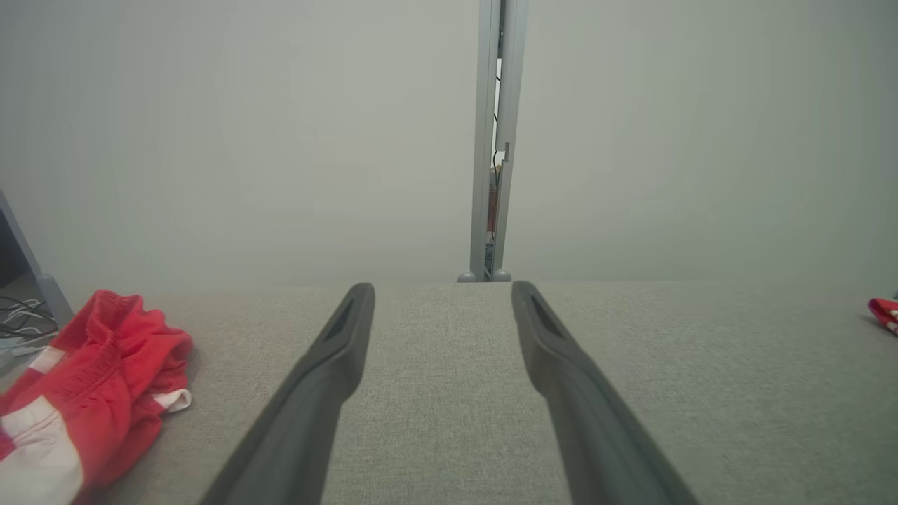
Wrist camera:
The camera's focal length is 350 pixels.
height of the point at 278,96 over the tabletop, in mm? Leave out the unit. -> 220
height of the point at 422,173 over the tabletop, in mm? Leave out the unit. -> 92
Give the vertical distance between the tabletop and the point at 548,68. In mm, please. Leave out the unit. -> 263
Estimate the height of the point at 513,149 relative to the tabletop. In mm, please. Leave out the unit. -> 134
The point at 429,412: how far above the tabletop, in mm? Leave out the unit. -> 0
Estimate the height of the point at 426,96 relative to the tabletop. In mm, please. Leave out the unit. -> 219
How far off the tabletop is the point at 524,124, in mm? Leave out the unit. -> 176
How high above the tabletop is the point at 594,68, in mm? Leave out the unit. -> 265
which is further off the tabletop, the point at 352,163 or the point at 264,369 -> point at 352,163
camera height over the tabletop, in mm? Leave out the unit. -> 191
